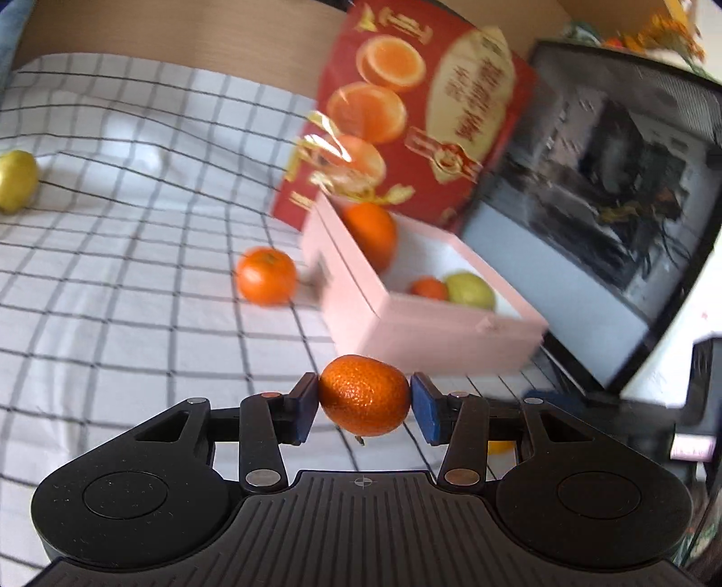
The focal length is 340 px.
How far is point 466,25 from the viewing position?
0.319 m

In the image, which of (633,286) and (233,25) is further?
(633,286)

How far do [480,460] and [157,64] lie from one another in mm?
490

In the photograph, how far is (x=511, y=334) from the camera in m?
0.276

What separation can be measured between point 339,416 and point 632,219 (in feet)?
1.447

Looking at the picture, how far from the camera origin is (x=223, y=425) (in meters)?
0.084

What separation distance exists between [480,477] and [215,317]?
0.685 ft

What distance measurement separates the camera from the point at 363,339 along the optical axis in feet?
0.717

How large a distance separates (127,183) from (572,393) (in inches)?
21.27

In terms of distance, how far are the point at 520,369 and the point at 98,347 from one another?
36.5 cm

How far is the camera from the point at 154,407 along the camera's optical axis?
0.145 meters

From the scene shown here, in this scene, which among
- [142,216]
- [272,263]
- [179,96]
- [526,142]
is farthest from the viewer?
[526,142]

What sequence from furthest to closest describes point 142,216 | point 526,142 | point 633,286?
point 526,142, point 633,286, point 142,216

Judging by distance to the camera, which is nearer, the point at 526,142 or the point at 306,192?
the point at 306,192

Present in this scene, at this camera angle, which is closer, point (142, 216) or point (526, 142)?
point (142, 216)

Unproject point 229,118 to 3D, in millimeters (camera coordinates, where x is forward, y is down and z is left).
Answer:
(372, -235, 172)

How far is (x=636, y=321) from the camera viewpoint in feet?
0.866

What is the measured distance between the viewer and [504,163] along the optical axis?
489mm

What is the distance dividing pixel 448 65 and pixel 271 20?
235 mm

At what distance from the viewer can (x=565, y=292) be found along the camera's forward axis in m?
0.348

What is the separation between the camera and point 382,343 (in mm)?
224

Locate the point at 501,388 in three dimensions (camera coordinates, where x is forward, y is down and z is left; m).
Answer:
(0.294, 0.086, -0.134)

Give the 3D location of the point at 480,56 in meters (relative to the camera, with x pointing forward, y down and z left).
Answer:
(0.334, -0.312, -0.154)
